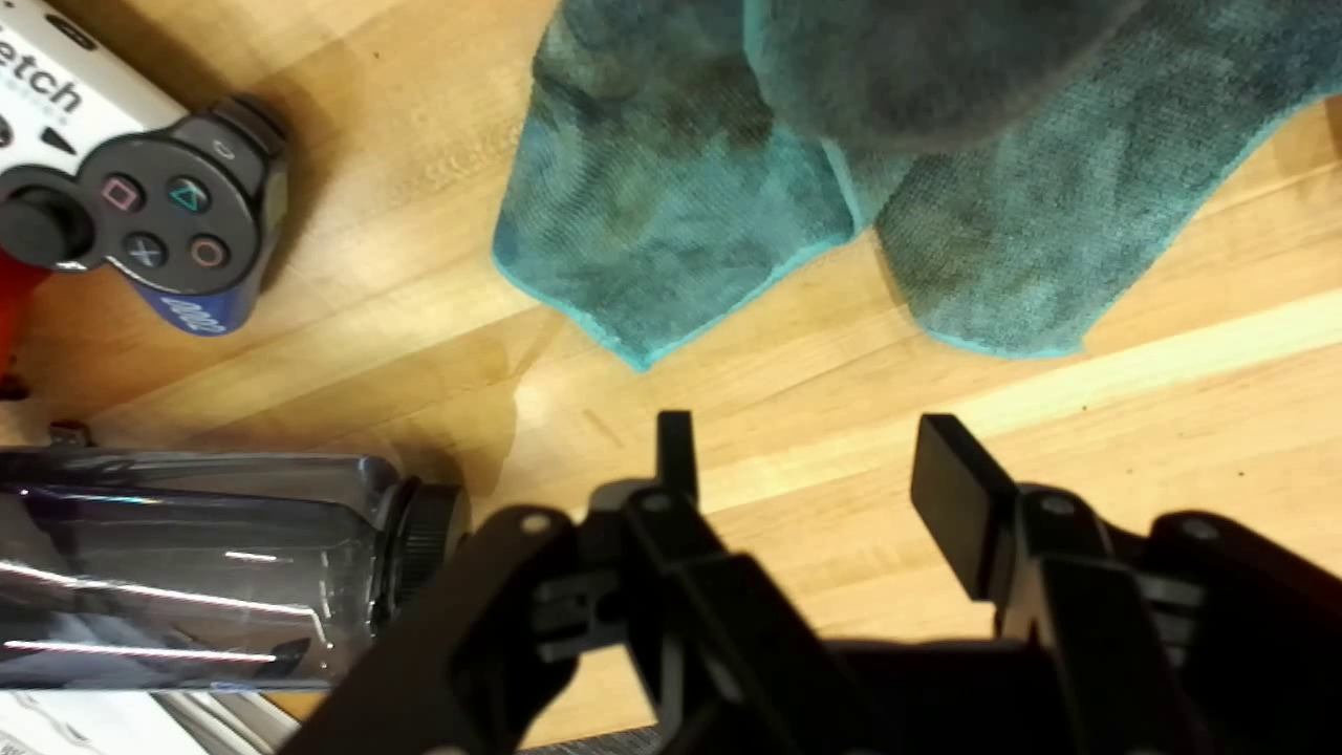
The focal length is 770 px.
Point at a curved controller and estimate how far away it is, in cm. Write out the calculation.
Position in the image: (173, 210)
Edge pixels: (77, 271), (154, 86)
Size in pixels = √((154 − 77)² + (271 − 86)²) = 200 px
Physical size ≈ 5.6 cm
Distance from the camera = focal length × physical size / size in pixels = 770 × 5.6 / 200 = 21.6 cm
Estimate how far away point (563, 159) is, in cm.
22.7
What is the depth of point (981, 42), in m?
0.097
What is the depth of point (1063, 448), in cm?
32.0
